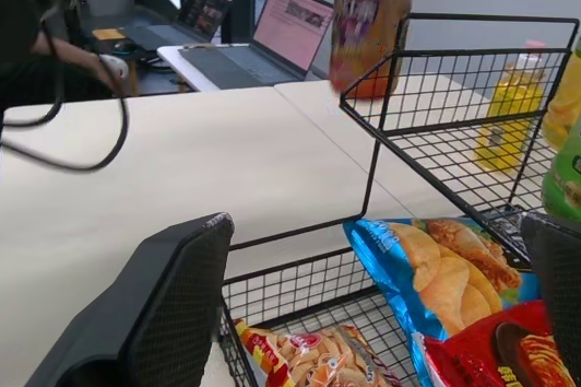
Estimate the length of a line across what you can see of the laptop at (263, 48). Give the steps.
Actual span ≈ 37.2 cm
Edges: (215, 84), (327, 2)
Apparent span = √((327 - 215)² + (84 - 2)²) = 139 px
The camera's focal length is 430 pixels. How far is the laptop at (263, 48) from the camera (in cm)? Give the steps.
Depth = focal length · actual span / apparent span = 430 · 37.2 / 139 = 115.1 cm
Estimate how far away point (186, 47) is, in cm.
124.0
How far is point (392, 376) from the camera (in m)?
0.26
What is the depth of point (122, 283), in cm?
6.7
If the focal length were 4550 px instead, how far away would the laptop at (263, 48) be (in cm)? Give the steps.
Depth = focal length · actual span / apparent span = 4550 · 37.2 / 139 = 1217.7 cm
